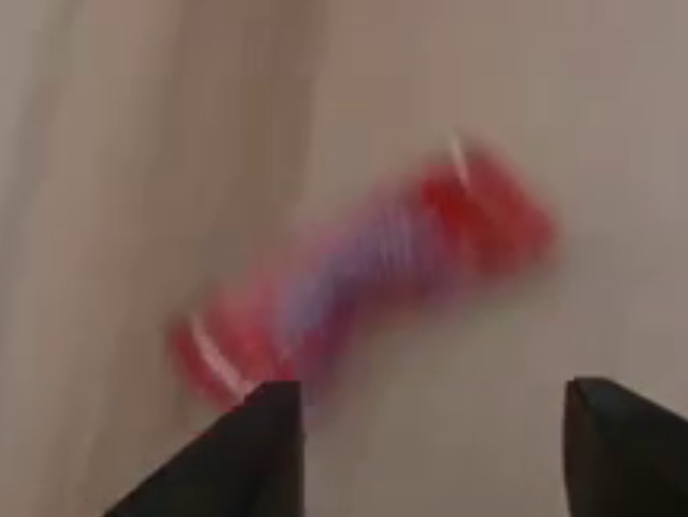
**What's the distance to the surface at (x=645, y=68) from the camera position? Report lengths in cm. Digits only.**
17

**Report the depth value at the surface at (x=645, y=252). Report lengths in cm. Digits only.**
17

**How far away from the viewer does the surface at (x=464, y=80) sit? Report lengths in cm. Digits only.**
18

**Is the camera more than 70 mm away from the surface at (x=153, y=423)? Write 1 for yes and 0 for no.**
1

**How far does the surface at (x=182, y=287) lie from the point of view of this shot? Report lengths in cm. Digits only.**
18

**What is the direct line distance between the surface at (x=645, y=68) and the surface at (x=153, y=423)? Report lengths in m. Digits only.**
0.10

